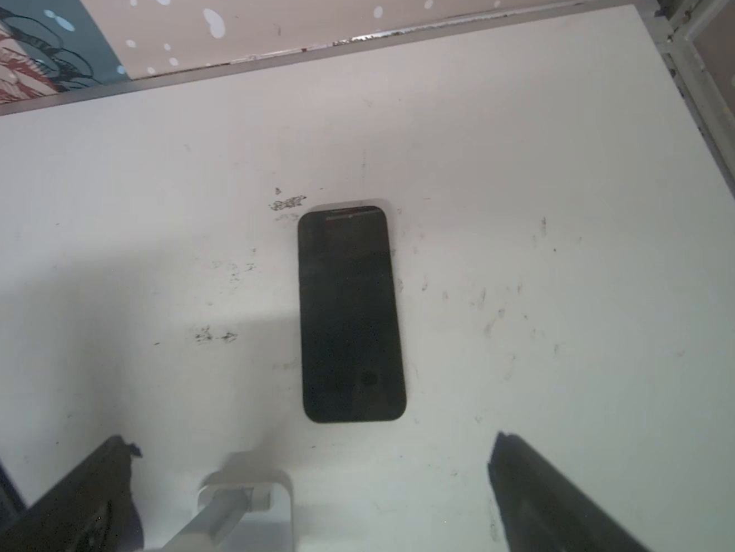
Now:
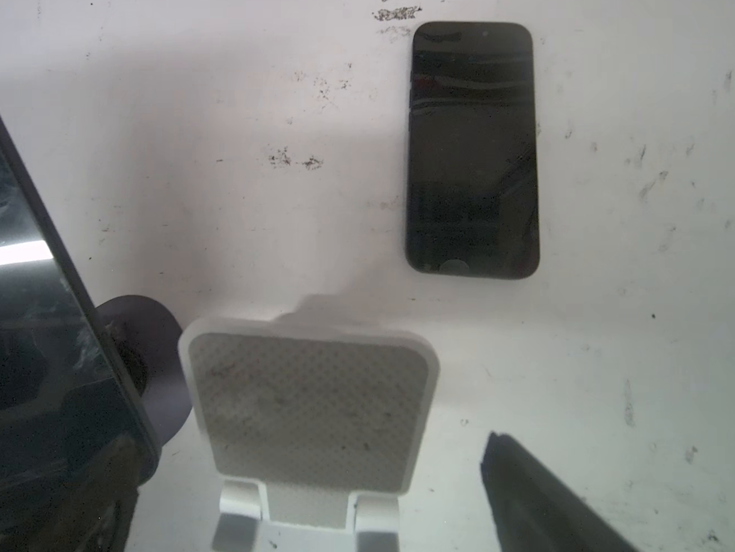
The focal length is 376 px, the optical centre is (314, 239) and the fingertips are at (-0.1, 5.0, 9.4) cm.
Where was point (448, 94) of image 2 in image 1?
[326, 267]
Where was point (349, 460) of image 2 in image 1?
out of view
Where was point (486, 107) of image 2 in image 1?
[355, 276]
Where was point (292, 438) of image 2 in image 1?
out of view
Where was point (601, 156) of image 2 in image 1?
[451, 303]
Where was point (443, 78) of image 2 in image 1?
[321, 255]
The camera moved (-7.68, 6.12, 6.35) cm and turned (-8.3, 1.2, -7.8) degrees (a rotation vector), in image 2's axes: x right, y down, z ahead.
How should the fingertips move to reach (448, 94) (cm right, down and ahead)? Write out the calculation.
Match in image 1: (326, 267)
Lens distortion: small
Without the rotation = (326, 267) rotated by (8.3, -1.2, 7.8) degrees = (318, 213)
Disparity in x = 318 - 448 = -130 px
Pixels from centre = 318 - 314 = 4 px
Depth = (focal length * move right - pixels from centre * move ahead) / disparity = (376 * (-7.68) - 4 * 6.35) / (-130) = (-2887.68 - 25.4) / (-130) = -2913.08 / (-130) = 22.4 cm
Right of the camera ≈ 8.0 cm
Down from the camera ≈ -8.1 cm
Offset = (right, down, depth) - fingertips = (8.0, -8.1, 22.4) - (-0.1, 5.0, 9.4) = (8.1, -13.1, 13.0) cm
Between the fingers? no
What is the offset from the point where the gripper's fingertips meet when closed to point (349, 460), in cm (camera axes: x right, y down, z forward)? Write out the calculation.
Match in image 1: out of view, so can't triangulate
Depth by eye ≈ 11.1 cm
Right of the camera ≈ 1.0 cm
Down from the camera ≈ 6.1 cm
Offset = (right, down, depth) - fingertips = (1.0, 6.1, 11.1) - (-0.1, 5.0, 9.4) = (1.1, 1.1, 1.7) cm
Between the fingers? maybe
